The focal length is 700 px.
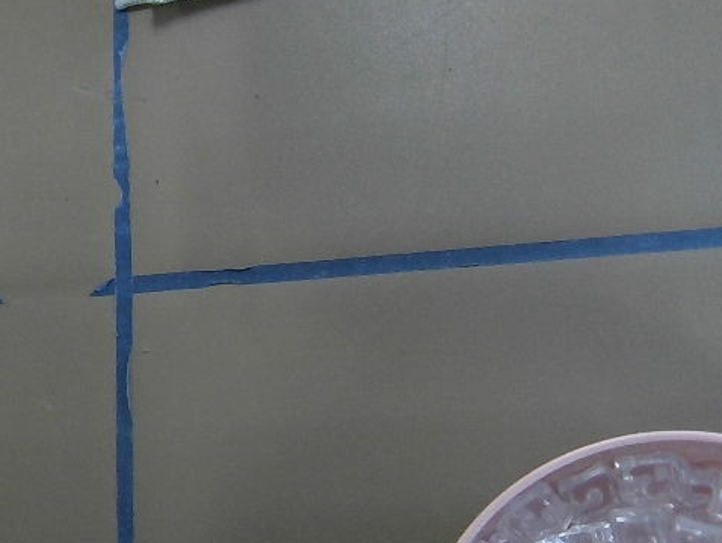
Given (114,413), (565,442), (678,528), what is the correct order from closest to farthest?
(678,528) → (565,442) → (114,413)

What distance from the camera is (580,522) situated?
30.2cm

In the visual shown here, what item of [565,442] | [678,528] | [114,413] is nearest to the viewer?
[678,528]

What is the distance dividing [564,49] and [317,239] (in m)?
0.168

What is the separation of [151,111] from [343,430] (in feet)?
0.697

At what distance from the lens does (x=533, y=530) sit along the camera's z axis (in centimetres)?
30.2

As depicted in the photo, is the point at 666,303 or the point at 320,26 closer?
the point at 666,303

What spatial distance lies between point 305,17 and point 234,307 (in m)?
0.171

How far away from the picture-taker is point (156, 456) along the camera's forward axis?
37.4 cm

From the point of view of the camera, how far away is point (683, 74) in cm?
37.6

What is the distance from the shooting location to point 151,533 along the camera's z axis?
0.369 metres

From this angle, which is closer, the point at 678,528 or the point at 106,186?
the point at 678,528

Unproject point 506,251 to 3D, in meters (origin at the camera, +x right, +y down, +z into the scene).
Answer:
(0.077, -0.010, 0.372)

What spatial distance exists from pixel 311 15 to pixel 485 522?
0.945 feet

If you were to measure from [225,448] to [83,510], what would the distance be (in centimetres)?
8.6

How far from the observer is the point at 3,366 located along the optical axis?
1.279ft

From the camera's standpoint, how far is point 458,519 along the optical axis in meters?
0.355

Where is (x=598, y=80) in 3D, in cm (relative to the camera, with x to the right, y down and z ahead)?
(12.7, -10.2, 38.0)

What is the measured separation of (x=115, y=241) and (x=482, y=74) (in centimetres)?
22.5

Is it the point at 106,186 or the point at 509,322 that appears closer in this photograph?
the point at 509,322

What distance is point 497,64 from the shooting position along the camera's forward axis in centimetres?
38.7

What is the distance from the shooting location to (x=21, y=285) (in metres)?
0.396

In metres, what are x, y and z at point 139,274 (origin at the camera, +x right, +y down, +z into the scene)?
(-0.125, 0.002, 0.390)
